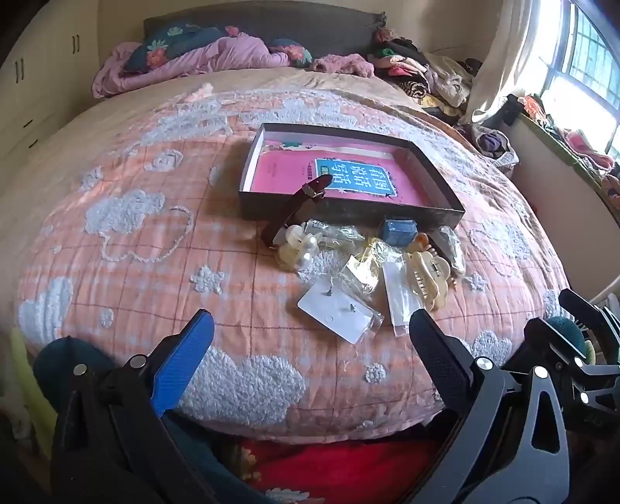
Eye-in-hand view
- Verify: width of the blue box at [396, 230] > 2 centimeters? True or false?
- true
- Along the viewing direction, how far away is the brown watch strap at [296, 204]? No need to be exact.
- 23 centimeters
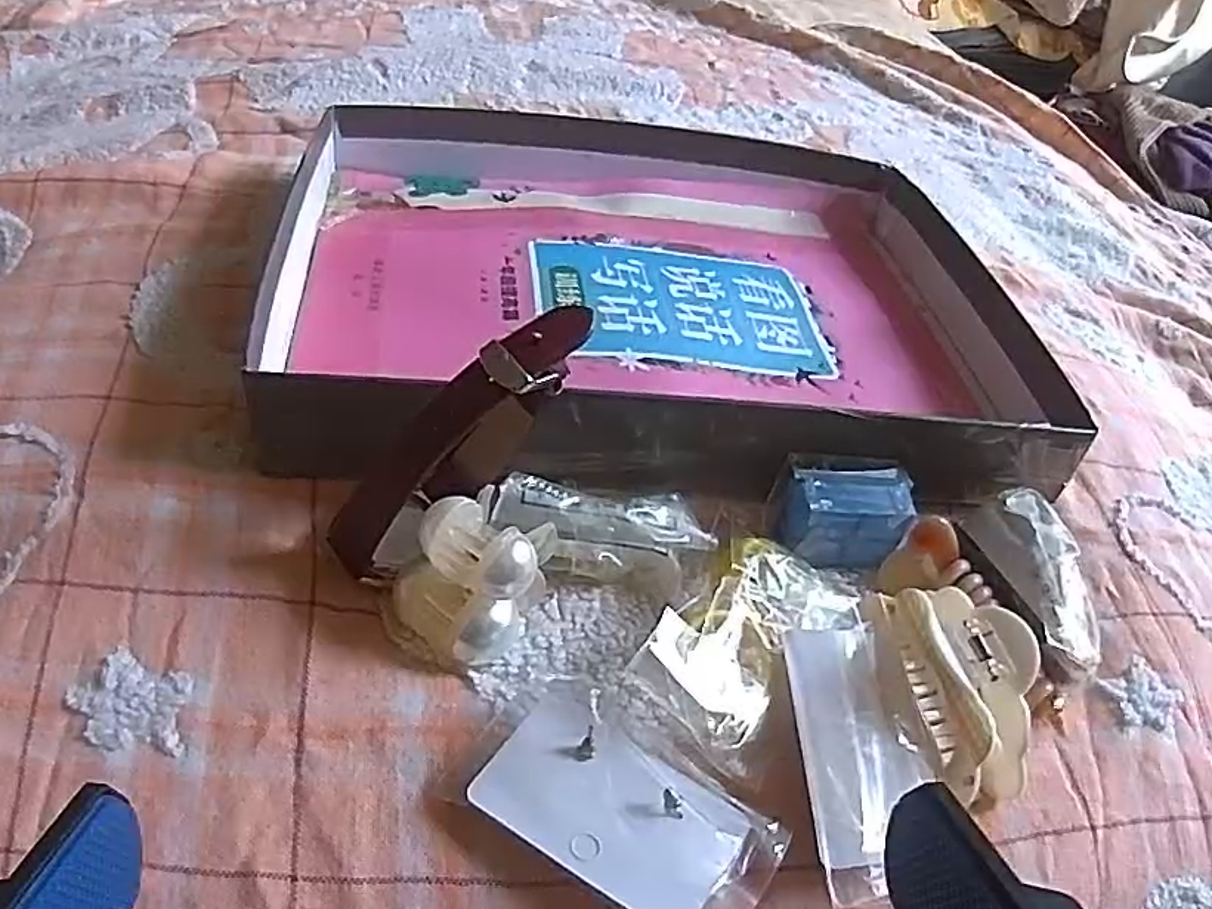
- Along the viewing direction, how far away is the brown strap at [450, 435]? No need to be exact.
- 23 centimeters
